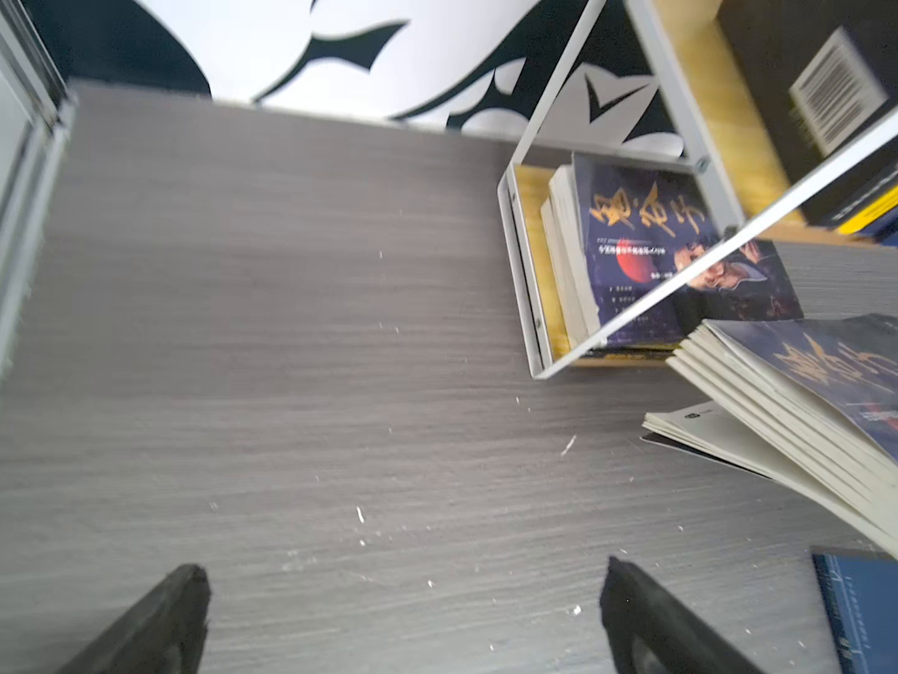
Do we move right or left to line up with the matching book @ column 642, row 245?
right
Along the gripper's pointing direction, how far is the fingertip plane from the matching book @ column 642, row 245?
0.275 meters
